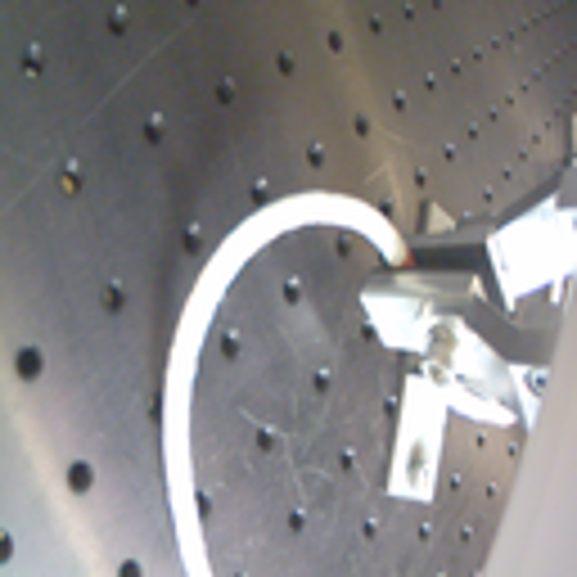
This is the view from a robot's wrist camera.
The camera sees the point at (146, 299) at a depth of 4.9 in.
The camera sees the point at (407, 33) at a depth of 7.7 in.
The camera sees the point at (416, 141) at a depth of 7.6 in.
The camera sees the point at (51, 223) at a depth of 4.3 in.
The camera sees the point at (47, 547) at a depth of 4.1 in.
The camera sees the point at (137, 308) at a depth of 4.8 in.
